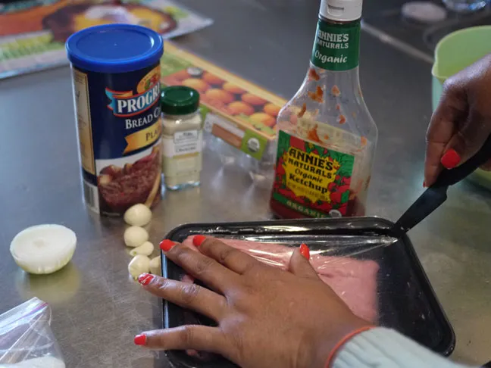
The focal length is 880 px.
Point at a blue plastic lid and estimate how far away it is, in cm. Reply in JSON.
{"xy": [114, 48], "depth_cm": 88.0}
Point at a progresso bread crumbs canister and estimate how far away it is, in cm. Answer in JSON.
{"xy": [117, 115], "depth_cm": 87.9}
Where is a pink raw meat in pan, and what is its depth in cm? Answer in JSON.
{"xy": [328, 271], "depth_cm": 85.1}
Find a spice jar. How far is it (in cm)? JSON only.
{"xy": [181, 137], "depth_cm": 96.1}
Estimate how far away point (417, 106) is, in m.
1.197
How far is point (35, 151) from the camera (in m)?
1.053
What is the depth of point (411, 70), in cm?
129.5
